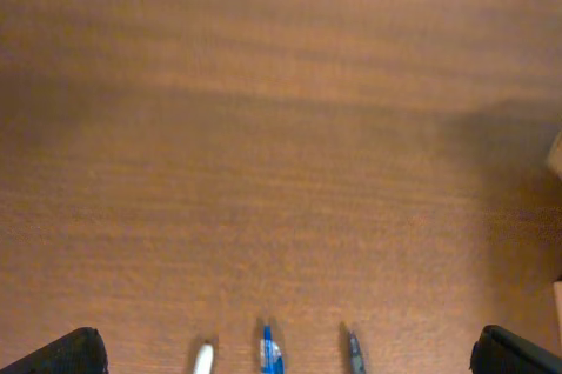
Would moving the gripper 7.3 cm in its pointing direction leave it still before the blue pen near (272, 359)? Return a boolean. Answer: True
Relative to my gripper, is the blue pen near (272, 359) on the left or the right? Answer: Confirmed: left.
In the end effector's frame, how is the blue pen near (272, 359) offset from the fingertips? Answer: It's 1.6 cm to the left, 14.3 cm down and 12.9 cm forward.
